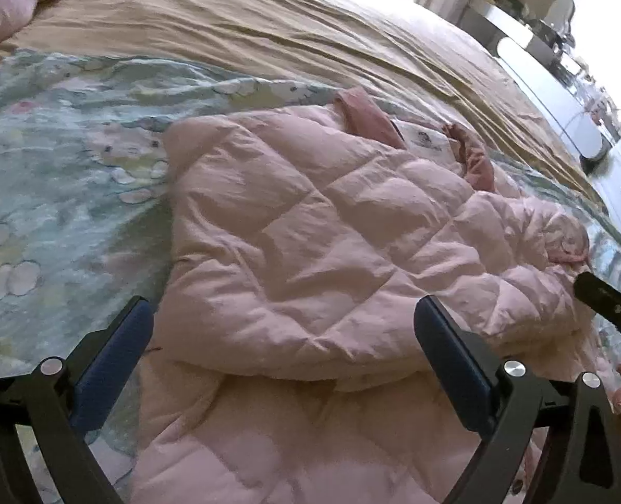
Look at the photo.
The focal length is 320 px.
### distance from camera to the spot at pixel x=387, y=95? Reply in plain English.
I'd estimate 454 mm.

### Along the camera's viewing axis, how much farther is the spot at pixel x=400, y=282 than the spot at pixel x=485, y=374? Reply in plain English.
117 mm behind.

### What is the distance between the spot at pixel x=45, y=30 and the spot at pixel x=266, y=66, measured point to point? Reply in plain English.
They're about 396 mm apart.

